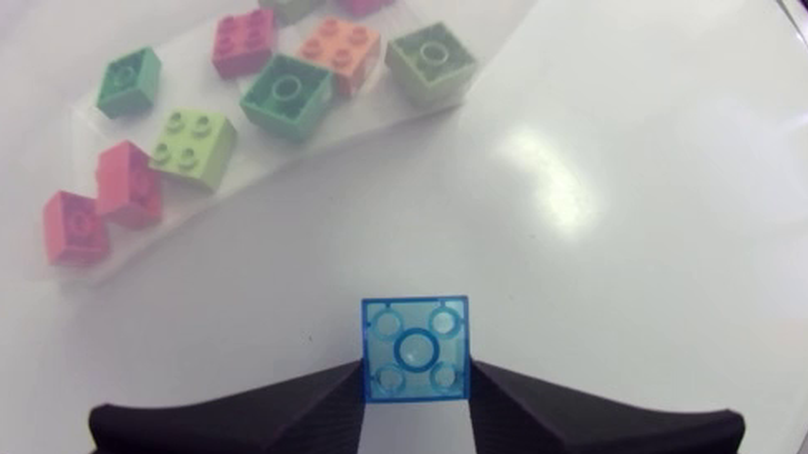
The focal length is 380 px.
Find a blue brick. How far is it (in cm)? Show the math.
Pixel: (418, 350)
Opposite edges: (363, 351), (468, 347)
Apparent size = sqrt((468 - 363)^2 + (351 - 347)^2) = 105 px
True size ≈ 3.0 cm
Distance = focal length * true size / apparent size = 380 * 3.0 / 105 = 10.9 cm
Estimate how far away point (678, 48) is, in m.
0.21
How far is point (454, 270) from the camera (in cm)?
16.4
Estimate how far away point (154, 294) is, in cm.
14.8
